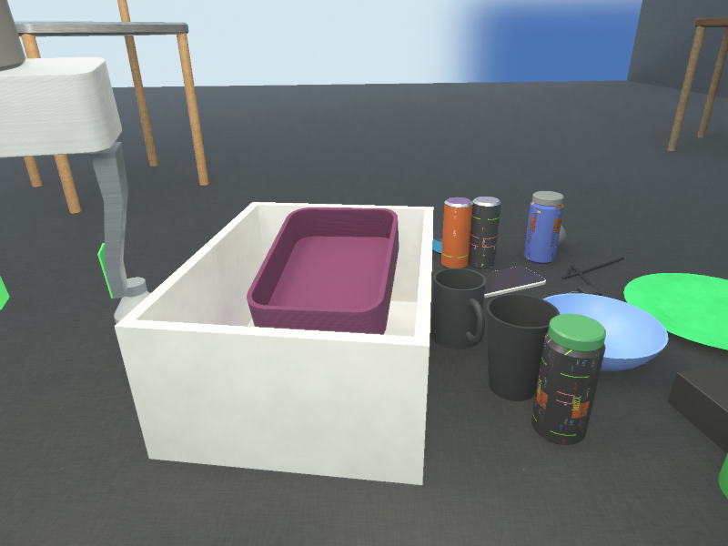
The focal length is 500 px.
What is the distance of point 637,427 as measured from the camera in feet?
1.930

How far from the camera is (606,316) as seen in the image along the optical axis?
76.6 cm

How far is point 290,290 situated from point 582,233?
813mm

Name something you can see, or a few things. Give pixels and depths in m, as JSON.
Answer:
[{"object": "jar", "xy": [543, 227], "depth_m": 0.970}, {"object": "mug", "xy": [458, 308], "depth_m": 0.710}, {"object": "can", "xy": [456, 232], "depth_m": 0.951}]

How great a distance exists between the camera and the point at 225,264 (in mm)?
705

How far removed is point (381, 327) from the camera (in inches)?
21.11

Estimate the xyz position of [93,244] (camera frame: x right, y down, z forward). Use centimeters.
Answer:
(-61.4, -6.5, 113.9)

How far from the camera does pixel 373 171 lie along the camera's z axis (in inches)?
67.47

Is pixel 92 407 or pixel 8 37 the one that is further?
pixel 92 407

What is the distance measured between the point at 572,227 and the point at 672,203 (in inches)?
14.88

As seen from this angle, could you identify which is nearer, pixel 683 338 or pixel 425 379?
pixel 425 379

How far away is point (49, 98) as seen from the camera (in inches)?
11.97

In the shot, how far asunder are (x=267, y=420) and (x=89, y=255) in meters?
0.779

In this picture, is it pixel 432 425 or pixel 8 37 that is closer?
pixel 8 37

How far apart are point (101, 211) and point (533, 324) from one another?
1189 mm

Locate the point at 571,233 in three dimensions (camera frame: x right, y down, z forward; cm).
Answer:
(47.8, -9.1, 116.0)

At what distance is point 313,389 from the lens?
18.99 inches

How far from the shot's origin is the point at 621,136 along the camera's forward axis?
2235mm
